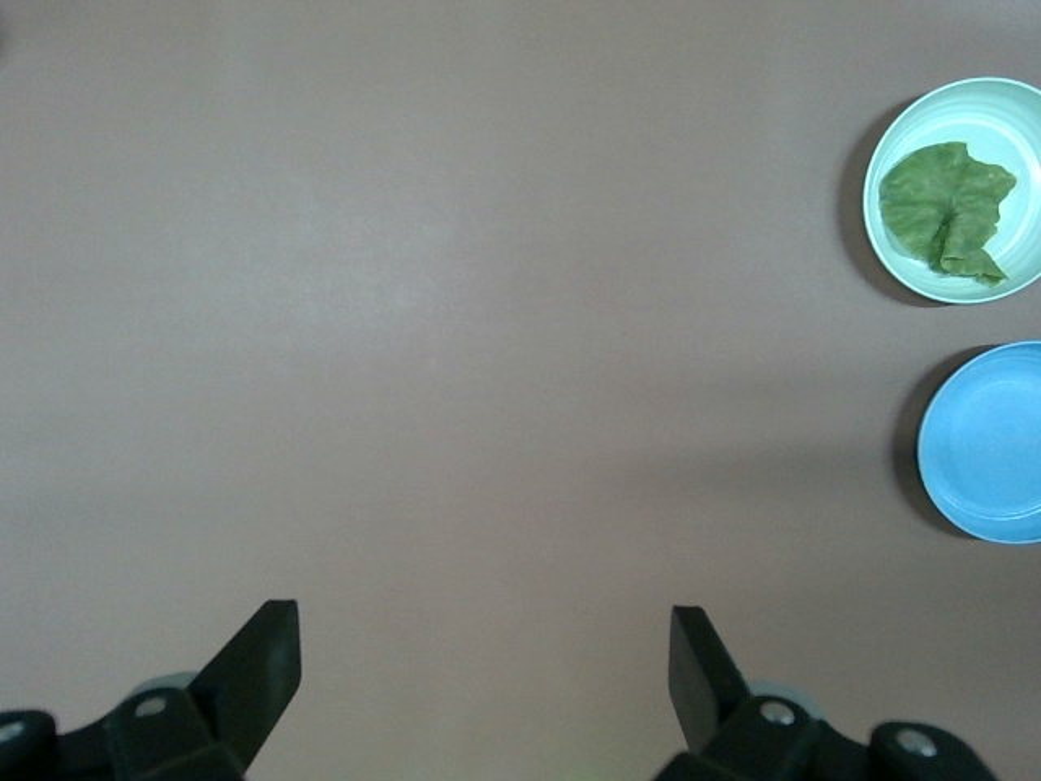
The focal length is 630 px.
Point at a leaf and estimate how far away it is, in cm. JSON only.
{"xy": [940, 196], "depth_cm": 57.5}
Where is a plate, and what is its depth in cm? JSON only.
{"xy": [993, 114], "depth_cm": 57.4}
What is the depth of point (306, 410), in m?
0.65
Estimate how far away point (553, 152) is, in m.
0.60
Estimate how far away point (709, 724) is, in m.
0.12
